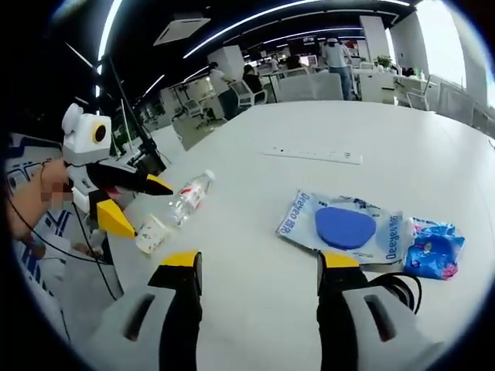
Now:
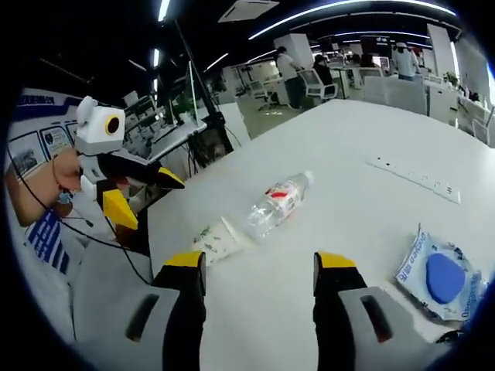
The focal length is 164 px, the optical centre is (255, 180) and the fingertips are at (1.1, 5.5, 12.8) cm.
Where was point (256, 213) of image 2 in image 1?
[172, 207]
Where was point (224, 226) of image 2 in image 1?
[153, 219]
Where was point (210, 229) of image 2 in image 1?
[145, 223]
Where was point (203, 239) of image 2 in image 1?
[141, 231]
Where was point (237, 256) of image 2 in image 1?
[167, 239]
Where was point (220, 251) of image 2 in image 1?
[152, 237]
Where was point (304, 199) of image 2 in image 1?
[208, 191]
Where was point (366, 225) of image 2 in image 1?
[255, 200]
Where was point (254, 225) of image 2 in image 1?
[172, 216]
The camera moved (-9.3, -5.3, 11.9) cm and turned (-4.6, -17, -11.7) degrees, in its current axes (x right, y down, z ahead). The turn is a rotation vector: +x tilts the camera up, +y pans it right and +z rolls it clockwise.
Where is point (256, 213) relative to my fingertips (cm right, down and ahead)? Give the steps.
In image 1: (172, 207)
Lens distortion: small
Without the rotation = (172, 207) rotated by (4.6, 17, 11.7) degrees = (225, 181)
Shift in y = 181 - 213 = -32 px
Pixels from centre = 181 - 180 = 1 px
Depth = (focal length × move down - pixels from centre × move ahead) / shift = (164 × (-5.3) - 1 × 11.9) / (-32) = (-869.2 - 11.9) / (-32) = -881.1 / (-32) = 27.5 cm
Right of the camera ≈ 0.2 cm
Down from the camera ≈ 5.7 cm
Offset = (right, down, depth) - fingertips = (0.2, 5.7, 27.5) - (1.1, 5.5, 12.8) = (-0.9, 0.2, 14.7) cm
Between the fingers? no
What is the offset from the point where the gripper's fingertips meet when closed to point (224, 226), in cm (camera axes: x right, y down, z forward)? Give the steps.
In image 1: (153, 219)
Lens distortion: large, but it mostly cancels out here
Without the rotation = (153, 219) rotated by (4.6, 17, 11.7) degrees = (208, 187)
Shift in y = 187 - 226 = -39 px
Pixels from centre = 187 - 180 = 7 px
Depth = (focal length × move down - pixels from centre × move ahead) / shift = (164 × (-5.3) - 7 × 11.9) / (-39) = (-869.2 - 83.3) / (-39) = -952.5 / (-39) = 24.4 cm
Right of the camera ≈ -4.8 cm
Down from the camera ≈ 7.2 cm
Offset = (right, down, depth) - fingertips = (-4.8, 7.2, 24.4) - (1.1, 5.5, 12.8) = (-5.9, 1.7, 11.6) cm
Between the fingers? no
